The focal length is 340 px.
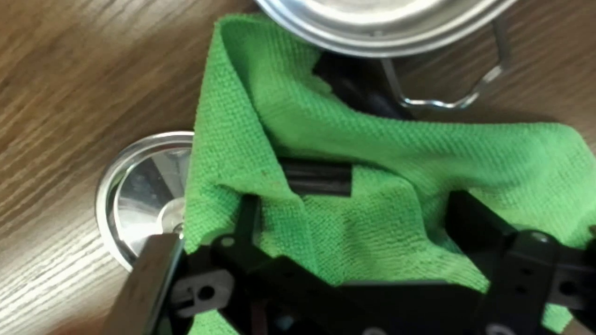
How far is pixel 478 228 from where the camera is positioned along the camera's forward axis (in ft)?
0.44

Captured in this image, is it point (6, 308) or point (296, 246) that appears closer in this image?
point (296, 246)

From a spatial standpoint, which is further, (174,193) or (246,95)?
(174,193)

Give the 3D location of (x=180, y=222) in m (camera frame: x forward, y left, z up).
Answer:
(0.169, 0.058, -0.027)

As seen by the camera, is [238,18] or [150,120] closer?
[238,18]

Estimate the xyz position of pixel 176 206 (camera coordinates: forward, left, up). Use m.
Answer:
(0.166, 0.059, -0.019)

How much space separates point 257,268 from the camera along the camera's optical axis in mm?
94

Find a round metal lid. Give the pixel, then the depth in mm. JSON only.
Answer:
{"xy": [143, 195], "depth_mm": 164}

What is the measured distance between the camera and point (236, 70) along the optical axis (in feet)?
0.43

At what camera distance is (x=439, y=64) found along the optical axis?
132mm

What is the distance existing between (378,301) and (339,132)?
6.8 cm

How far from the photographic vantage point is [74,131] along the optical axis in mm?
154

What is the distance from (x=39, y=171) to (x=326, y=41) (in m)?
0.15

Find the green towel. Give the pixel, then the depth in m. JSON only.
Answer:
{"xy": [372, 223], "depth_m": 0.153}

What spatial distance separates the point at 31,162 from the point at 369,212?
0.16 metres

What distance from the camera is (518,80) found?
0.436 ft

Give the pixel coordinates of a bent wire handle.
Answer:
[436, 102]

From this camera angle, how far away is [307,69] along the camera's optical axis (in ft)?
0.43

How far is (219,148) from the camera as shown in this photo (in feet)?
0.45

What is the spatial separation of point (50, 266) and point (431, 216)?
0.20 m
